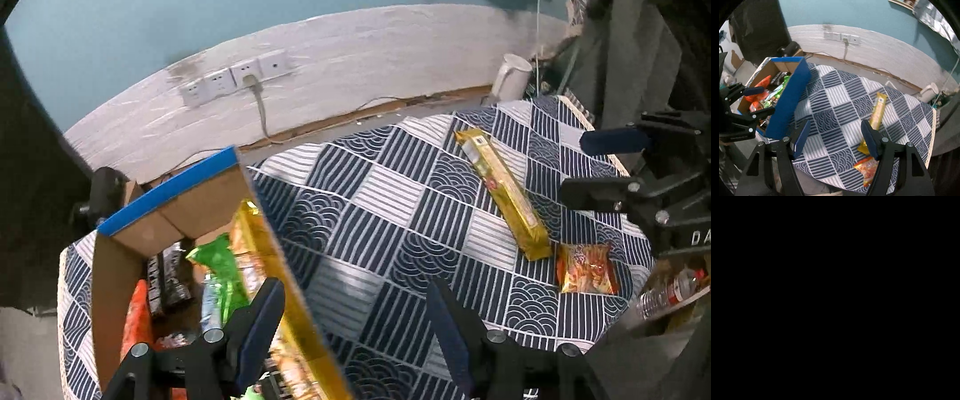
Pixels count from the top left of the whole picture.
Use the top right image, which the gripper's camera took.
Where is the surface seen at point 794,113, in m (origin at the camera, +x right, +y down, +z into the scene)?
(-0.154, 0.061, 0.325)

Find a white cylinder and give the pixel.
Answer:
[930,92]

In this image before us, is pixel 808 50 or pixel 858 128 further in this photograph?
pixel 808 50

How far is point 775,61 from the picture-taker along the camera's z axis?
0.37 metres

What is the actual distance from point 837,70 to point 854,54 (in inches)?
21.73

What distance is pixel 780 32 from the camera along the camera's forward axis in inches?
28.61

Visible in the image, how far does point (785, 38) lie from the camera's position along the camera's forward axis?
0.82 meters

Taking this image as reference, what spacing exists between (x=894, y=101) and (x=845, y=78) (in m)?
0.22

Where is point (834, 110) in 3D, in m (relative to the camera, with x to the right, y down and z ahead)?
(-0.004, 0.043, 0.324)

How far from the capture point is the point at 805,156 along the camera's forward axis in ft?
0.80

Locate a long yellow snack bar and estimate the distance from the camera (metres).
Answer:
(878, 110), 0.285 metres

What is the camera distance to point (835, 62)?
37.99 inches

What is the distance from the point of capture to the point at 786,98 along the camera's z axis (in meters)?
0.27

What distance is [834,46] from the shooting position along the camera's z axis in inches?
32.74

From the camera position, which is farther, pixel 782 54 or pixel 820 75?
pixel 782 54

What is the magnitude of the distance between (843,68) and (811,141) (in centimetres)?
79.8

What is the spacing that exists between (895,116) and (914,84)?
75.5cm

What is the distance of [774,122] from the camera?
22.2 cm

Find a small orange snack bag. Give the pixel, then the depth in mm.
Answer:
[867,167], 195 mm

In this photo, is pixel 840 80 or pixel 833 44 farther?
pixel 833 44
